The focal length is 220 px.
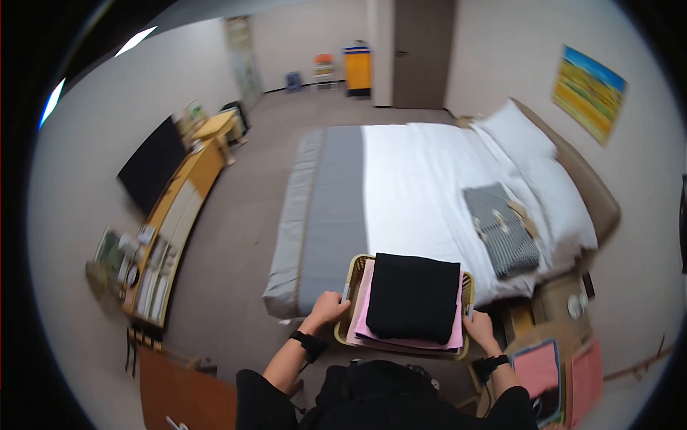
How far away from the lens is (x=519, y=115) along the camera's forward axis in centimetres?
149.0

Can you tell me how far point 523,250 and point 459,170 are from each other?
73.8 cm

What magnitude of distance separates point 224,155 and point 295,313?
256.5 cm

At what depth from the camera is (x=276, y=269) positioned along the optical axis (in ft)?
3.277

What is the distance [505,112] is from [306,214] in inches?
83.60

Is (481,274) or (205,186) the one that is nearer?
(481,274)

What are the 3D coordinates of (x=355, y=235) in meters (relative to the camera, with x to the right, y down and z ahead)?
(-0.035, 0.056, 1.133)

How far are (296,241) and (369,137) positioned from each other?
1.054 meters

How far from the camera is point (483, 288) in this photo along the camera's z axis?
92.1 cm

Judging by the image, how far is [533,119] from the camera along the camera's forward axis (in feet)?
4.379

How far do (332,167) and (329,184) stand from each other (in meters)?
0.163

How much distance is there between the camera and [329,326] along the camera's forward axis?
508 millimetres

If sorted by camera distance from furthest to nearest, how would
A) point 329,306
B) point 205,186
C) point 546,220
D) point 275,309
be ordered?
point 205,186, point 546,220, point 275,309, point 329,306

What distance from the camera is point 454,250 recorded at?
1034mm

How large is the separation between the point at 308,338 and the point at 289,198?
103.2cm

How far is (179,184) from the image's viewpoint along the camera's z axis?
180.4cm

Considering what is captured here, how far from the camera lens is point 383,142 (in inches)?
64.88

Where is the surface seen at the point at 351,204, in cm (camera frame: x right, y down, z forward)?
(-5.9, -11.6, 124.2)

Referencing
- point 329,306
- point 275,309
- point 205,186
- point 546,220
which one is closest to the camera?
point 329,306

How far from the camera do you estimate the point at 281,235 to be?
3.692ft

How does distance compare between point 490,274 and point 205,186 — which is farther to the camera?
point 205,186

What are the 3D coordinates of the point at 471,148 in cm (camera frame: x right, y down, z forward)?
(91.9, -64.5, 161.4)
